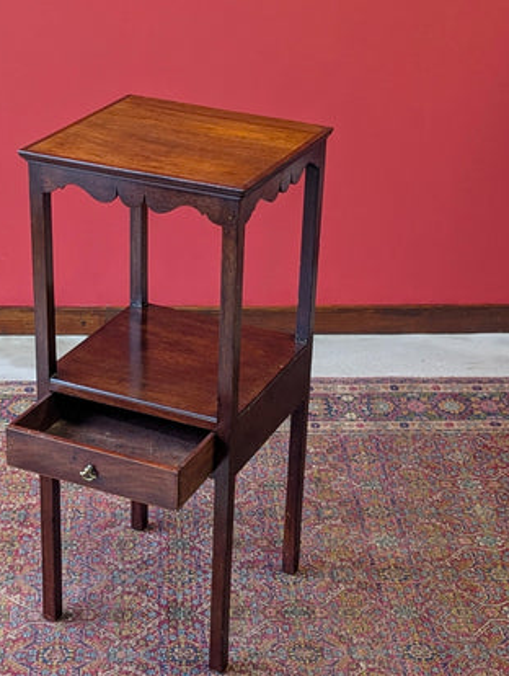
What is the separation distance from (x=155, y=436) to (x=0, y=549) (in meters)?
0.58

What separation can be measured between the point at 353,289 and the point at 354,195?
28cm

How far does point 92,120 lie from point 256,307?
54.9 inches

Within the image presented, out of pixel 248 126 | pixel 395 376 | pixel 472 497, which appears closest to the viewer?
pixel 248 126

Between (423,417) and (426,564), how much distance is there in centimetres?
61

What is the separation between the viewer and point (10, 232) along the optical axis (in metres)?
3.38

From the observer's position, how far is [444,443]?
3037 mm

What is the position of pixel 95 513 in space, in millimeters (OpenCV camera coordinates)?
(-348, 384, 2713)

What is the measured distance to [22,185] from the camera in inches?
131

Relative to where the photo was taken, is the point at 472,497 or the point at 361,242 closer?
the point at 472,497

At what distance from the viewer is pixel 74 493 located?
9.10 feet

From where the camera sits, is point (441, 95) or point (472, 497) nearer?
point (472, 497)

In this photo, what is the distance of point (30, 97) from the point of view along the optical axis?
3253 millimetres

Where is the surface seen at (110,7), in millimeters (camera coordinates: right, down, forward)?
(-370, -846, 3186)

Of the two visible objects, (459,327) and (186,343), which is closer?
(186,343)

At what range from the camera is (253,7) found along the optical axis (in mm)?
3219

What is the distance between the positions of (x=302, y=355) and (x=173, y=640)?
592 mm

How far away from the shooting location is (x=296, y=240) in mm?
3447

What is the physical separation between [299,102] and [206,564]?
1349 mm

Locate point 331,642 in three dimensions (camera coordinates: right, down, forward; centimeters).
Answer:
(15, 58, 237)

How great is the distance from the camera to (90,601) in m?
2.44

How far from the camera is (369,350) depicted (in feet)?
11.4

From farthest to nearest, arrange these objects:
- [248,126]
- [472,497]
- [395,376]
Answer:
1. [395,376]
2. [472,497]
3. [248,126]
